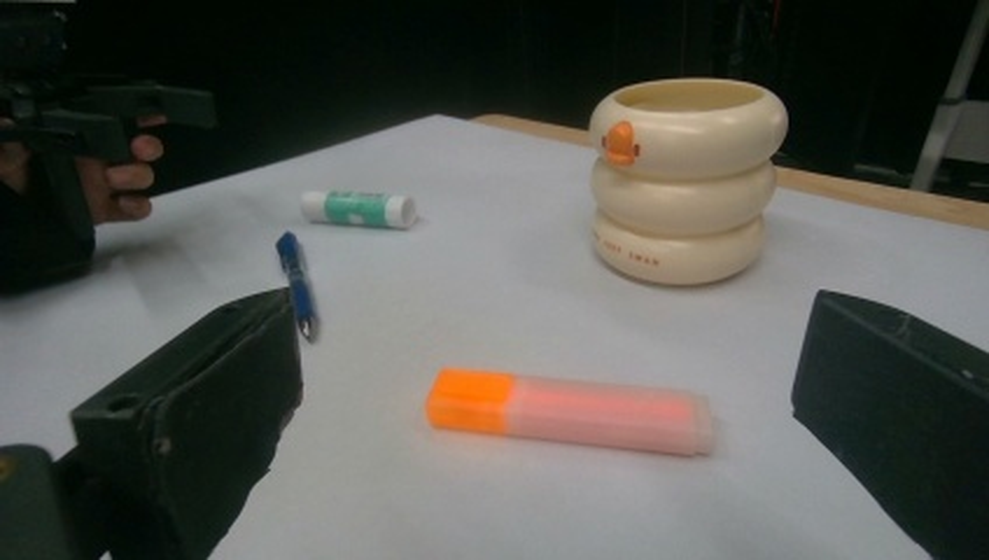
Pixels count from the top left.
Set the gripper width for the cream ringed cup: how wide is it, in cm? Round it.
about 10cm
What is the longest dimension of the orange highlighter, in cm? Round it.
about 11cm
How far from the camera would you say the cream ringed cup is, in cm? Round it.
about 26cm
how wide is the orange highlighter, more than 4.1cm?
nope
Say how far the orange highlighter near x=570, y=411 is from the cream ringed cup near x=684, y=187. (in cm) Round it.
about 13cm
